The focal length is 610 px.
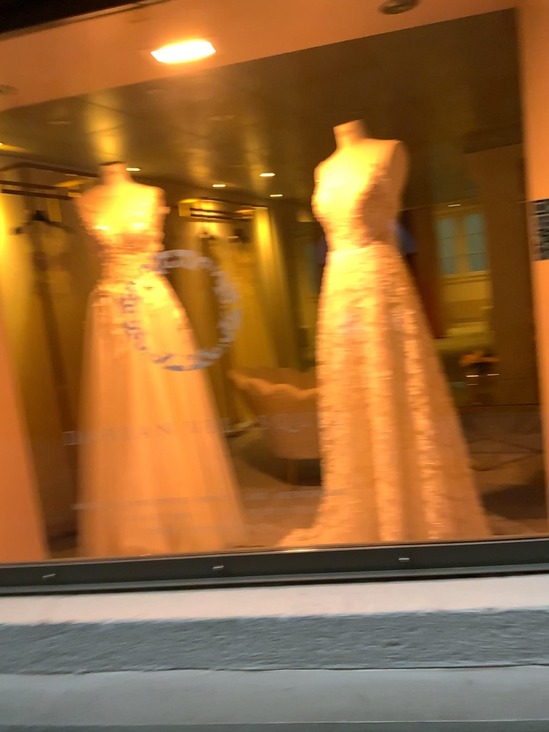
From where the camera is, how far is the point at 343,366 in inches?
94.1

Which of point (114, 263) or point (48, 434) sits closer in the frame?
point (114, 263)

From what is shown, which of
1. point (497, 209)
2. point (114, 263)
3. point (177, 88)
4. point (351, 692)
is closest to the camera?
point (351, 692)

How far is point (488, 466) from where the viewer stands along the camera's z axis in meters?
3.52

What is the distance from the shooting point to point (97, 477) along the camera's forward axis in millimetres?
2566

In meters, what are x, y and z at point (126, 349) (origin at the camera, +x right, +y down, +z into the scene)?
(-0.61, -0.04, 2.53)

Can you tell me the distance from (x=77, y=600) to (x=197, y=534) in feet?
2.18

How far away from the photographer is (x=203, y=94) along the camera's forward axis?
9.63 feet

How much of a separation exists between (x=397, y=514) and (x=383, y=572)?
0.68 metres

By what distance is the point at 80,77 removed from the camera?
2125 mm

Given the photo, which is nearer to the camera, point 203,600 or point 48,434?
point 203,600

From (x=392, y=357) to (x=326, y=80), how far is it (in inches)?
61.3

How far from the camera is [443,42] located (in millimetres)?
2643

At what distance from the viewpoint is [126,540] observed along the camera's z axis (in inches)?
95.8

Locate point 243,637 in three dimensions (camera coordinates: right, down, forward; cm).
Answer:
(-8, 74, 162)

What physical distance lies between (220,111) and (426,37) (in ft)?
3.88

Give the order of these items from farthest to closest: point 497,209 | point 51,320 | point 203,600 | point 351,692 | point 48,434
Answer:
point 497,209 > point 51,320 > point 48,434 > point 203,600 > point 351,692

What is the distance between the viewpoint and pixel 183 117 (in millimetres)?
3275

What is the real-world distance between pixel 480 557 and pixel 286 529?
111 cm

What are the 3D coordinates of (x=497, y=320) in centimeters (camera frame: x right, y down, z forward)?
(164, -28, 446)

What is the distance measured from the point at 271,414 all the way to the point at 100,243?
1.48 m

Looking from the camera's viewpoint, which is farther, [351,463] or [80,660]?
[351,463]

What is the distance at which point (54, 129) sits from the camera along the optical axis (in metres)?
3.22
